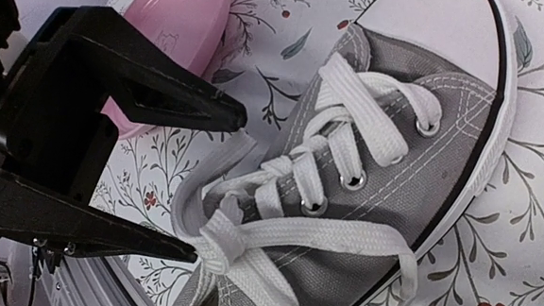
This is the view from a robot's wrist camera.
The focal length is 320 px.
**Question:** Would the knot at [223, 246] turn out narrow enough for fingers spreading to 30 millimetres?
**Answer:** yes

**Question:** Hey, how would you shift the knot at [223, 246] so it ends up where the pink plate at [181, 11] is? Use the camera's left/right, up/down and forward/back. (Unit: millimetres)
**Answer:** left: 89 millimetres, up: 175 millimetres, forward: 182 millimetres

